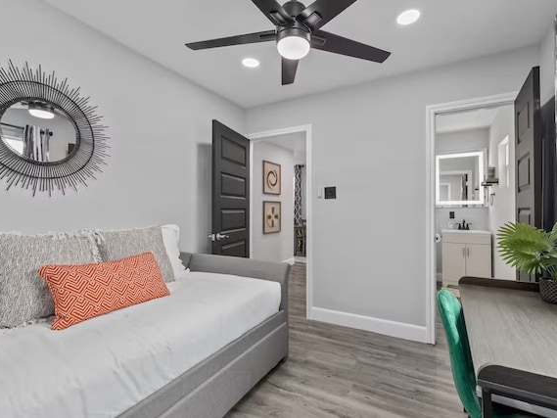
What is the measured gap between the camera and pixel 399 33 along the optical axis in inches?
81.1

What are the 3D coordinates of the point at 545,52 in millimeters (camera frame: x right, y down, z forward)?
(1965, -1150, 1986)

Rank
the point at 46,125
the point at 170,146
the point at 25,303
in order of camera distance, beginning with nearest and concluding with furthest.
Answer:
the point at 25,303, the point at 46,125, the point at 170,146

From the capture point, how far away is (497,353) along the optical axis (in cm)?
84

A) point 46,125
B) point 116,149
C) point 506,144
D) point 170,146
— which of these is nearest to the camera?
point 46,125

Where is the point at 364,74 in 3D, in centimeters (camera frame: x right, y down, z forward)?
(84, -129, 270)

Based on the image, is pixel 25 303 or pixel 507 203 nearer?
pixel 25 303

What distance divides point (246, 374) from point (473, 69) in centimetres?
299

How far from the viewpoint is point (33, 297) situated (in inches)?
57.8

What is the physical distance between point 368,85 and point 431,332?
8.01 ft

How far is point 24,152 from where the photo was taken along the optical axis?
1.81 m

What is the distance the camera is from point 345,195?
2.96 metres

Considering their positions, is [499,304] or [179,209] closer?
[499,304]

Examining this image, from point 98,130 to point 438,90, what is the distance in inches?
113

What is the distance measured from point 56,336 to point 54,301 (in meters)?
0.26

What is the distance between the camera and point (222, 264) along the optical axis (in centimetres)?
244

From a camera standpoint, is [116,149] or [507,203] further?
[507,203]

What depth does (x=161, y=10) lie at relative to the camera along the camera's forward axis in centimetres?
191

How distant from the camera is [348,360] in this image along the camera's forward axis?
2237mm

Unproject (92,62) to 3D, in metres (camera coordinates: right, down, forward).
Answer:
(-1.35, -1.07, 2.14)

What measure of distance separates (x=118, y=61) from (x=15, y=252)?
160 cm

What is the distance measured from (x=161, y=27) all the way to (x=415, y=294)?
9.96 feet

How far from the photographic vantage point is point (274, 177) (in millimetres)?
5538
